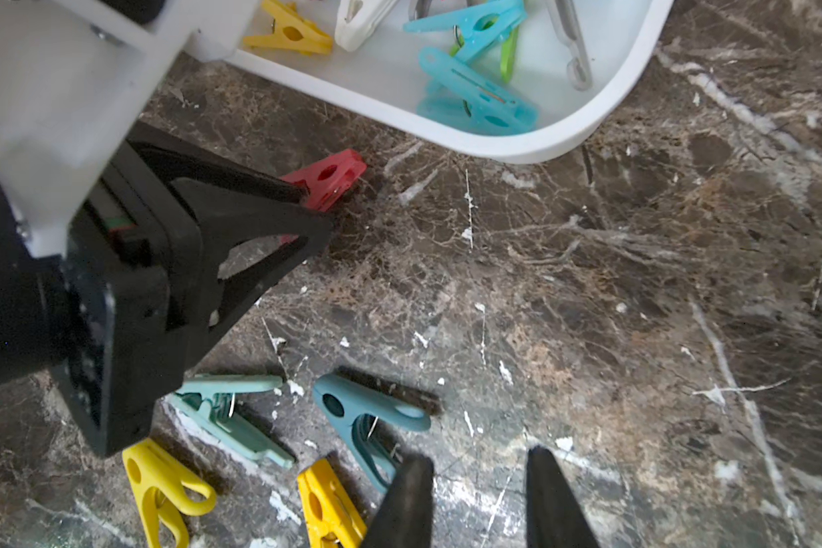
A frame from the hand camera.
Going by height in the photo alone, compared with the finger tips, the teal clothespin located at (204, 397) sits higher.
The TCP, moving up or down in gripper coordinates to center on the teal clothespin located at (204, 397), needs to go 82 mm down.
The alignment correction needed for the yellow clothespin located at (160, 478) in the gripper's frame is 157 mm to the left and 116 mm down.
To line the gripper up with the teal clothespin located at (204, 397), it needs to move 134 mm to the left.
